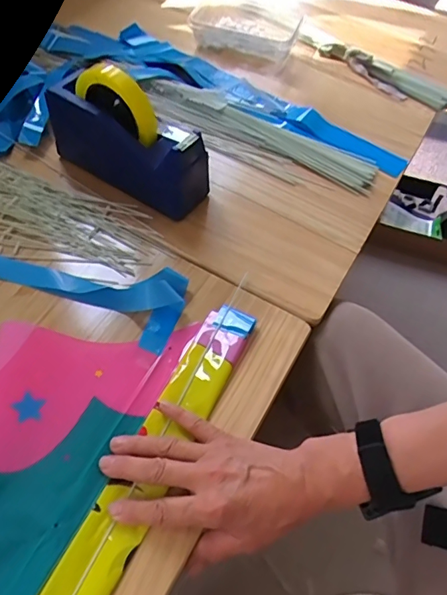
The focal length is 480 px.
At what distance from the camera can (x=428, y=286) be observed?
1.20 metres

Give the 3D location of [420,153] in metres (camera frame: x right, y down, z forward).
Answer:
(0.520, -0.380, 1.255)

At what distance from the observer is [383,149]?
0.68m

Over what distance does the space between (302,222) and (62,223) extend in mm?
293

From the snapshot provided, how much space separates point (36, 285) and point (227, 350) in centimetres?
22.3

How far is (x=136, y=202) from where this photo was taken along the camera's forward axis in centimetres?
58.2

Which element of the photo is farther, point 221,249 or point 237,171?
point 237,171

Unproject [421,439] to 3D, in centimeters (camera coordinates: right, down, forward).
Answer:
(14.8, 10.6, 35.6)

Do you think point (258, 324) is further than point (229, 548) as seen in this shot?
Yes

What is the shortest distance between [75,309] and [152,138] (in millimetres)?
210

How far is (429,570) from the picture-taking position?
393 millimetres

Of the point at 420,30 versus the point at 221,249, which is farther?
the point at 420,30

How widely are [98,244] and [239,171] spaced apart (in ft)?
0.72

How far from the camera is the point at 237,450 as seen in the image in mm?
408

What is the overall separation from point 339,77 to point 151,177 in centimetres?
42.4

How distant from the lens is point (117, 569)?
1.219 ft

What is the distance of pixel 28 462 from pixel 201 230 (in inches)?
12.39

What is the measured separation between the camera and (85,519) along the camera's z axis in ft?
1.29

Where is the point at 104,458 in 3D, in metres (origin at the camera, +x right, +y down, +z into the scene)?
(-0.104, 0.141, 0.416)

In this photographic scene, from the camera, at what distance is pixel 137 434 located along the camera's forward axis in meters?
0.43

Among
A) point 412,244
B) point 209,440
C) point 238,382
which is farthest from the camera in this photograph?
point 412,244

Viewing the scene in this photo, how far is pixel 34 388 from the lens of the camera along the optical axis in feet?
1.41

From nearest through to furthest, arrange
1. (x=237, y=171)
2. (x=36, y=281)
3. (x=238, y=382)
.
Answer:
(x=238, y=382) < (x=36, y=281) < (x=237, y=171)
